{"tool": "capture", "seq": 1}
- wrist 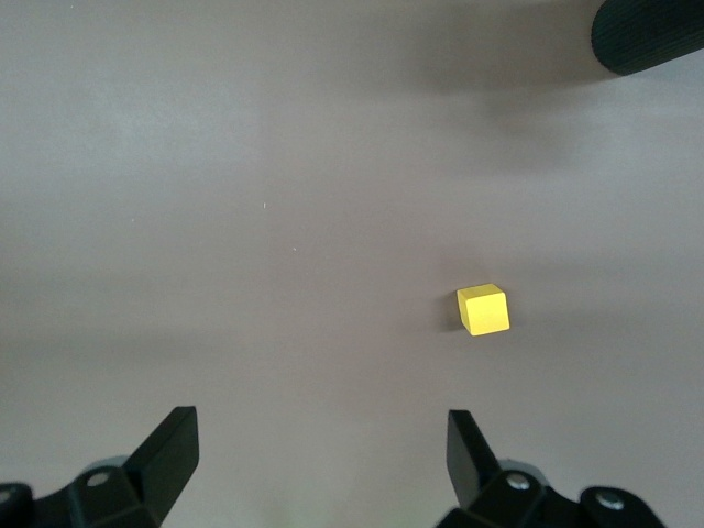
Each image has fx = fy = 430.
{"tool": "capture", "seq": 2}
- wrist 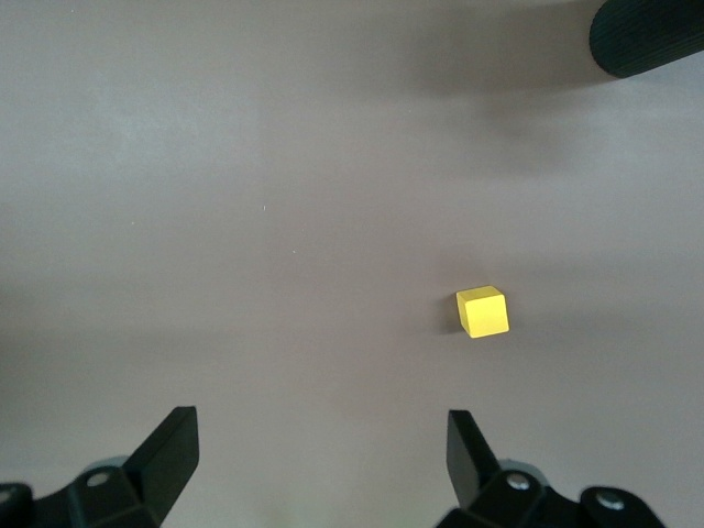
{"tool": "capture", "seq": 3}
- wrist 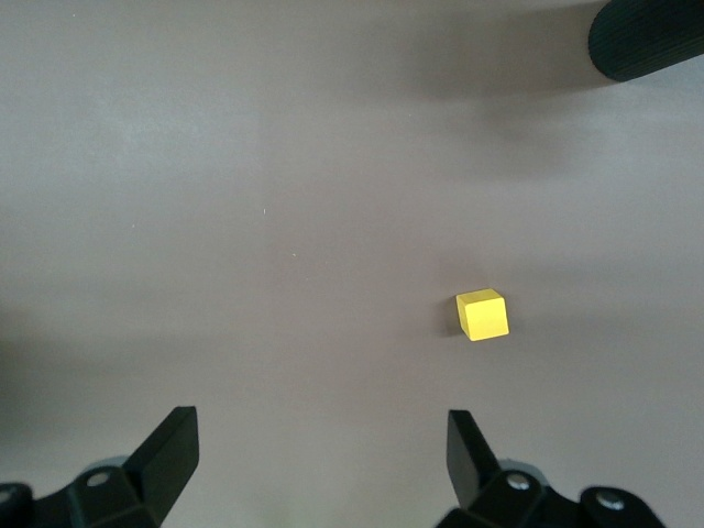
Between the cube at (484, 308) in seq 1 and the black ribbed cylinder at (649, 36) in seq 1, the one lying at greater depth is the cube.
